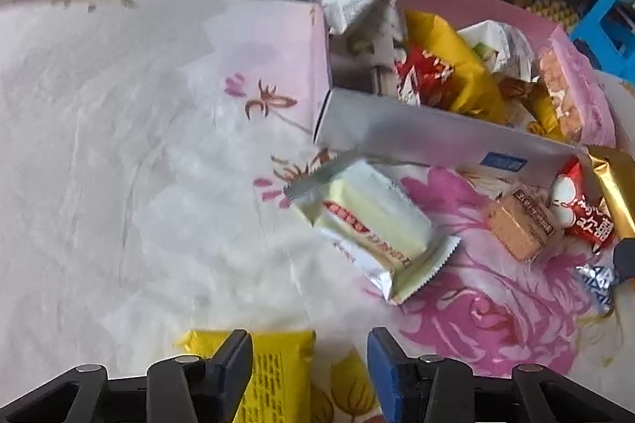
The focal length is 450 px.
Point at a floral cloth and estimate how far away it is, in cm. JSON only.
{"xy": [72, 175], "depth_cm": 23.0}
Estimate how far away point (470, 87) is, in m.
0.26
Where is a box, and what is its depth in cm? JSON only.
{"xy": [411, 127], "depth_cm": 25.5}
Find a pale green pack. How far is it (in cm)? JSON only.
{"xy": [375, 229], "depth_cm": 23.7}
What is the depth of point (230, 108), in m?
0.28
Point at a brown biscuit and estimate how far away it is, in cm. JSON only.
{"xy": [523, 226], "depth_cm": 24.6}
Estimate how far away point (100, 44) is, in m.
0.29
